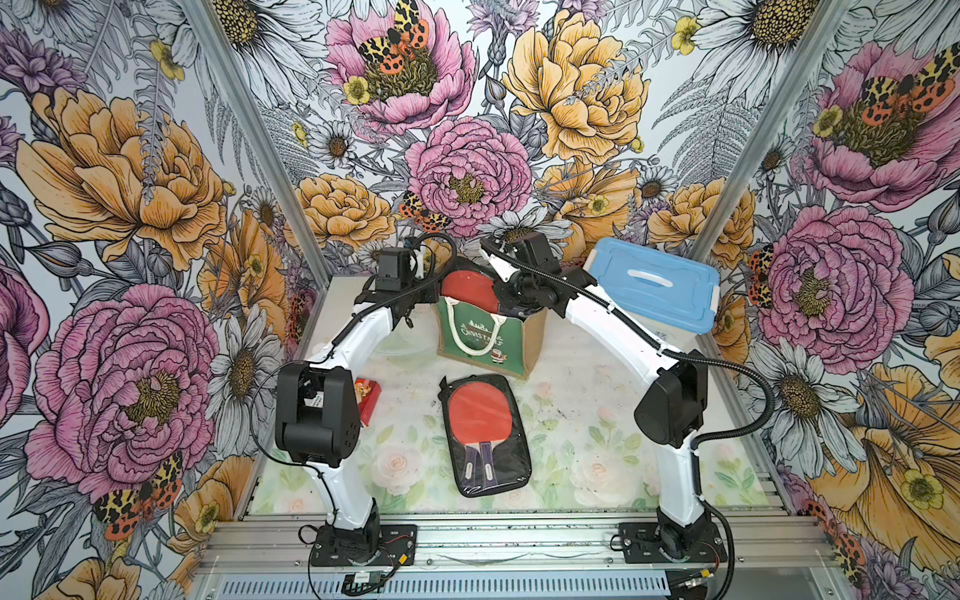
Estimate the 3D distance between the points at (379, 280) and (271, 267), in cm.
43.8
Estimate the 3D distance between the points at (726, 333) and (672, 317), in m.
0.30
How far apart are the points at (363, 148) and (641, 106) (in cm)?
67.9
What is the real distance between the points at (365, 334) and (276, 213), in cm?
63.4
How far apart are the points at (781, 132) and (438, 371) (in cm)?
100.5
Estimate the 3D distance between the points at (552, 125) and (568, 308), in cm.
53.4
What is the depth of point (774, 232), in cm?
89.5
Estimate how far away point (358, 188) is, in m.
1.04
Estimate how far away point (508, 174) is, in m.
1.02
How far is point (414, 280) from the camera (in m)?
0.80
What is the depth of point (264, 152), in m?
0.92
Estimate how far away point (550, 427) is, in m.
0.92
